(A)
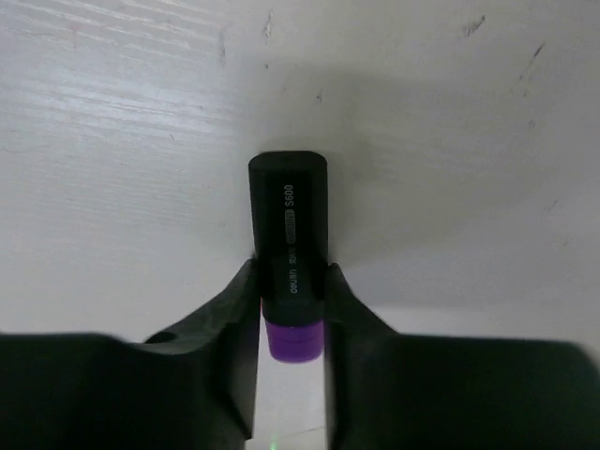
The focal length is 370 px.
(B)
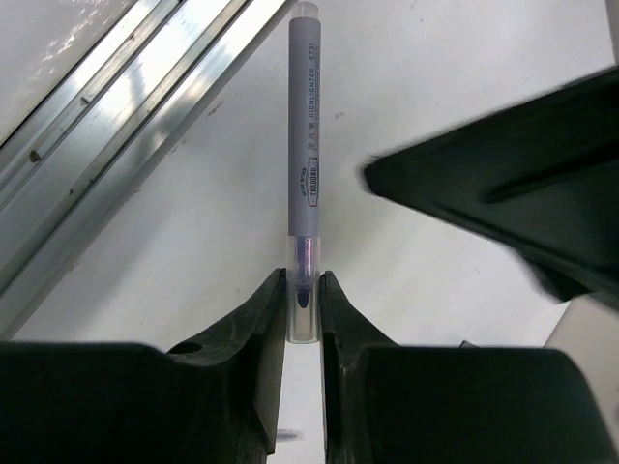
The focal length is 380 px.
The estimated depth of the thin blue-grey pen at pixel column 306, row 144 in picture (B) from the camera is 13 cm.
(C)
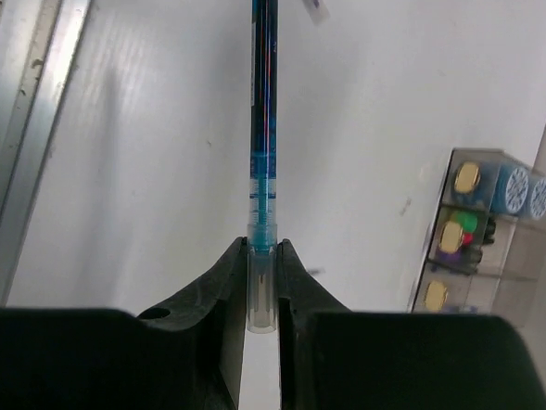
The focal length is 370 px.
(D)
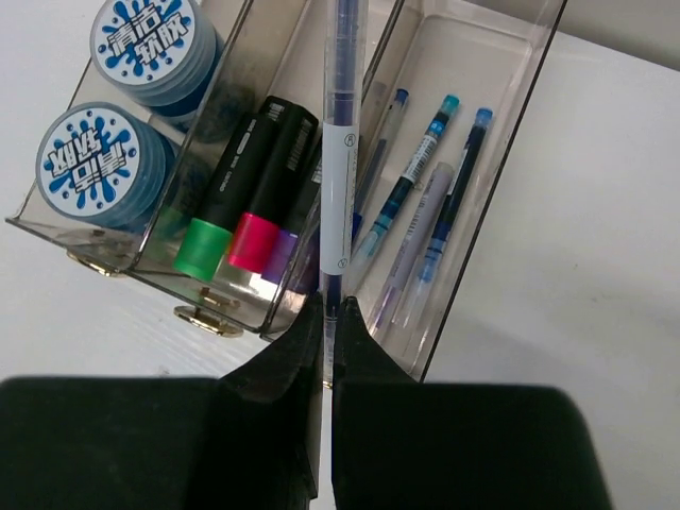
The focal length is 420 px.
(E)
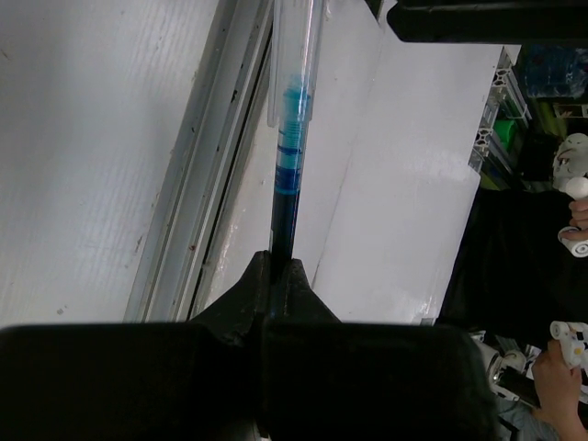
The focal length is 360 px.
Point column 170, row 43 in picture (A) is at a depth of 9 cm.
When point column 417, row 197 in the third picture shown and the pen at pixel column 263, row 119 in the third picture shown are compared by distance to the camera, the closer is the pen at pixel column 263, row 119 in the third picture shown.
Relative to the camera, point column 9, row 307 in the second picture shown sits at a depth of 23 cm.
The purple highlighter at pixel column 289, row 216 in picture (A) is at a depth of 11 cm.
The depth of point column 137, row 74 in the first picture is 10 cm.
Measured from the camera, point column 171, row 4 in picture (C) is 27 cm away.
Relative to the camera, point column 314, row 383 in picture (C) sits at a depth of 4 cm.
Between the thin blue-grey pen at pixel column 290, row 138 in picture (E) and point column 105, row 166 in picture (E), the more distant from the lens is point column 105, row 166 in picture (E).
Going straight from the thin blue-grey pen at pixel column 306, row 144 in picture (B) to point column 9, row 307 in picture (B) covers 22 cm.
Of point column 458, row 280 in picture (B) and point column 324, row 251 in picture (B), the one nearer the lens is point column 324, row 251 in picture (B).
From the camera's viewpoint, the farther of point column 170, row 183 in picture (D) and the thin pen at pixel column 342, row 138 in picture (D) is point column 170, row 183 in picture (D).
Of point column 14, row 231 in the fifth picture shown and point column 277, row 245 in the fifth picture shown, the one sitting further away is point column 14, row 231 in the fifth picture shown.
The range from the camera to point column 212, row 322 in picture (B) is 30 cm.
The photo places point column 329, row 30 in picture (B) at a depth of 29 cm.
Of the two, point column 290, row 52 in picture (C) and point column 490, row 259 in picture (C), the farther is point column 490, row 259 in picture (C).
